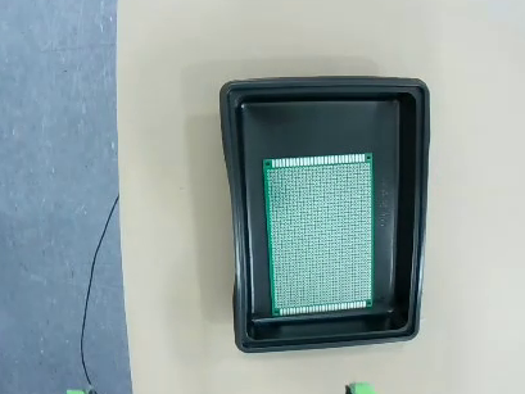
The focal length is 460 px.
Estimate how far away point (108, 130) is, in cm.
117.0
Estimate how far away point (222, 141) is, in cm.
28.7
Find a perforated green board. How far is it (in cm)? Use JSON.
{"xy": [318, 195], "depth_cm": 32.4}
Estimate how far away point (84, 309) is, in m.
1.317
